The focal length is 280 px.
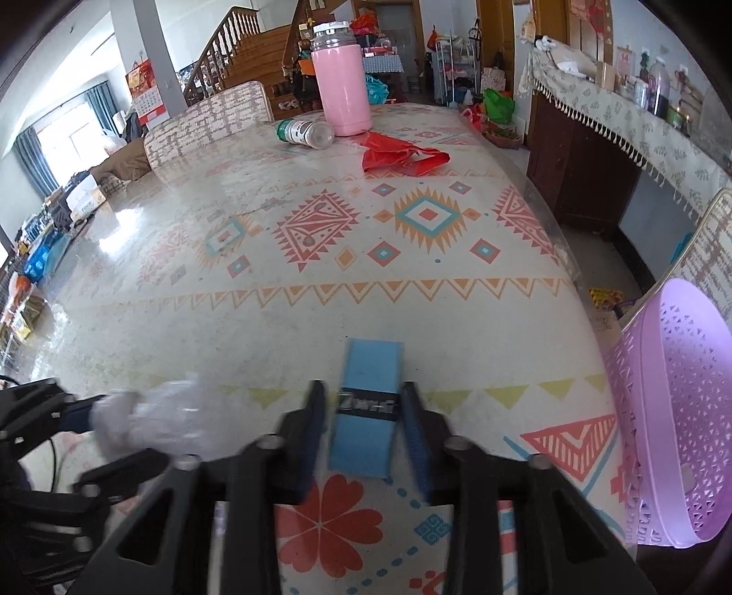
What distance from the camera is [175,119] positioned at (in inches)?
20.22

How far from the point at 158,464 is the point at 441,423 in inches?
5.19

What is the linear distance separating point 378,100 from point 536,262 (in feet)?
8.010

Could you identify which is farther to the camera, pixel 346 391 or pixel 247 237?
pixel 247 237

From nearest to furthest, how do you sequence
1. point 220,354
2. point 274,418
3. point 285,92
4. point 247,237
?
point 274,418, point 220,354, point 247,237, point 285,92

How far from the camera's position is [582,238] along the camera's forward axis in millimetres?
1176

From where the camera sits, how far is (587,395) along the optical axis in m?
0.110

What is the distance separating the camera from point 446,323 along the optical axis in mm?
151

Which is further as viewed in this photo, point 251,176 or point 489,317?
point 251,176

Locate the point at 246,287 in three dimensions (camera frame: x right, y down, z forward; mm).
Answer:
(-83, -21, 191)

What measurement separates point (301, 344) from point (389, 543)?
0.114 metres

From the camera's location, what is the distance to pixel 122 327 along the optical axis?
0.193m

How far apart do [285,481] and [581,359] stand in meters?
0.159

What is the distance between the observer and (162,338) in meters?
0.176

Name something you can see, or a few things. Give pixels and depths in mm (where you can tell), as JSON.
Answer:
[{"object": "pink flask", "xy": [343, 83], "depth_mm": 280}, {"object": "red plastic bag", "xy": [403, 158], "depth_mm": 255}, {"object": "blue grip-tape roll", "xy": [368, 412], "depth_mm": 110}, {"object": "cloth-covered sideboard", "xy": [641, 119]}, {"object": "purple perforated basket", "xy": [673, 412]}]

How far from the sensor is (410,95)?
3138 millimetres

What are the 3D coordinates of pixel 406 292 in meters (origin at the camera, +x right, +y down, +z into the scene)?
(0.028, -0.014, 0.167)

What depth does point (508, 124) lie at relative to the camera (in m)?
1.946
